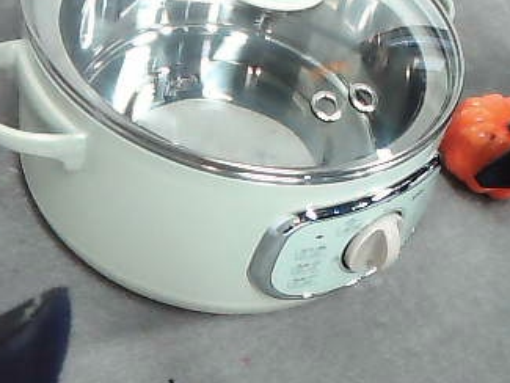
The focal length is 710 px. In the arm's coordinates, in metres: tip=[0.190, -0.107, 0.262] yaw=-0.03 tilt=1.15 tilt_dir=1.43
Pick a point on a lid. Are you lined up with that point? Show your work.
Lid: at (261, 71)
Spot straight below the gripper: below the image
Offset right in the image ≈ 0.012 m
Offset up in the image ≈ 0.332 m
Image right, in the arm's axes = (cos(yaw), sin(yaw)) = (cos(-0.03), sin(-0.03)) = (1.000, -0.030)
Image up, in the arm's axes = (-sin(yaw), cos(yaw)) = (0.030, 1.000)
Move = offset right × image right + offset up × image up = 0.012 × (1.000, -0.030) + 0.332 × (0.030, 1.000) = (0.022, 0.332) m
New position = tip + move = (0.190, -0.107) + (0.022, 0.332) = (0.212, 0.225) m
Distance to move = √(0.022² + 0.332²) = 0.333 m
Lined up (within 0.02 m)? 0.333 ≥ 0.02, so no
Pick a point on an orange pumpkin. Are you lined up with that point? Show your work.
Orange pumpkin: at (487, 126)
Spot straight below the gripper: below the image
Offset right in the image ≈ 0.174 m
Offset up in the image ≈ 0.299 m
Image right, in the arm's axes = (cos(yaw), sin(yaw)) = (cos(-0.03), sin(-0.03)) = (1.000, -0.030)
Image up, in the arm's axes = (-sin(yaw), cos(yaw)) = (0.030, 1.000)
Move = offset right × image right + offset up × image up = 0.174 × (1.000, -0.030) + 0.299 × (0.030, 1.000) = (0.183, 0.294) m
New position = tip + move = (0.190, -0.107) + (0.183, 0.294) = (0.373, 0.187) m
Distance to move = √(0.183² + 0.294²) = 0.346 m
Lined up (within 0.02 m)? 0.346 ≥ 0.02, so no
